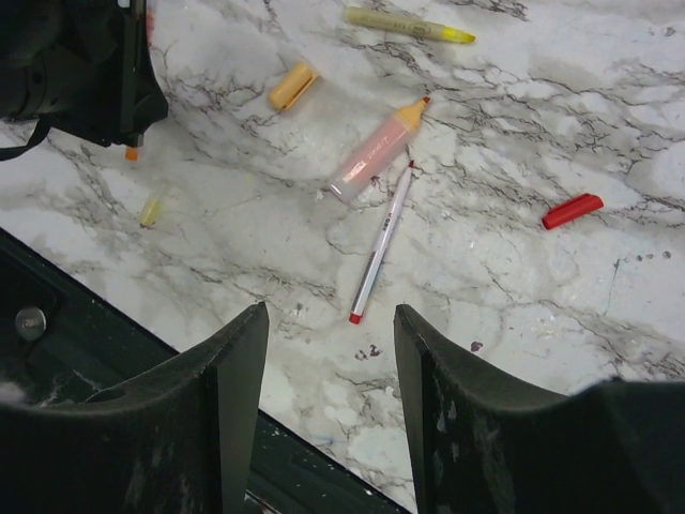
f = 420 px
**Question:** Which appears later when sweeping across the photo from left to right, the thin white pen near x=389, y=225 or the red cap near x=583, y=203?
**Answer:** the red cap

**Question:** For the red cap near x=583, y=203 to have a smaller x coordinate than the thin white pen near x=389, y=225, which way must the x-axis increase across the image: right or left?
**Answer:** left

